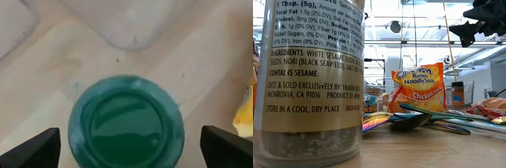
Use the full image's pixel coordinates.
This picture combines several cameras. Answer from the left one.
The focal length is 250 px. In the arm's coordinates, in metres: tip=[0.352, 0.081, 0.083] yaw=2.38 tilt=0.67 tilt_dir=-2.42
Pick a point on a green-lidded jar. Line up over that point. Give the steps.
Green-lidded jar: at (125, 132)
Spot straight below the gripper: (128, 134)
Gap right in the picture ≈ -0.004 m
Gap up in the picture ≈ -0.002 m
Picture right, in the arm's axes = (cos(yaw), sin(yaw)) = (cos(2.38), sin(2.38)) = (-0.724, 0.690)
Picture up, in the arm's axes = (-sin(yaw), cos(yaw)) = (-0.690, -0.724)
Move = gap right × picture right + gap up × picture up = -0.004 × (-0.724, 0.690) + (-0.002) × (-0.690, -0.724) = (0.004, -0.001) m
New position = tip + move = (0.352, 0.081) + (0.004, -0.001) = (0.356, 0.080) m
Distance to move = √(0.004² + (-0.001)²) = 0.004 m
Lined up to begin with (within 0.02 m)? 0.004 < 0.02, so yes
